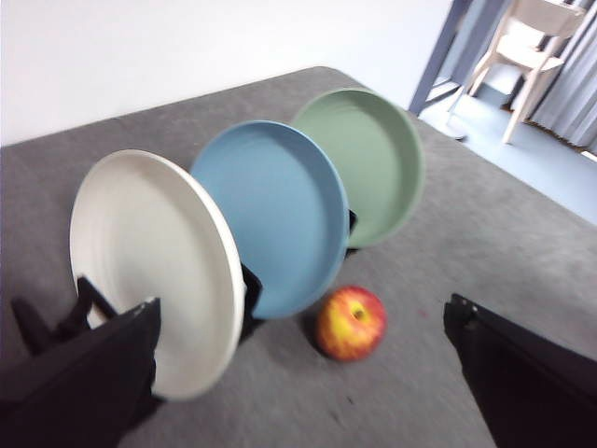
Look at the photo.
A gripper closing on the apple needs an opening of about 6.8 centimeters.
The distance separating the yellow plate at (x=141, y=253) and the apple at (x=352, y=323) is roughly 21.4 centimeters.
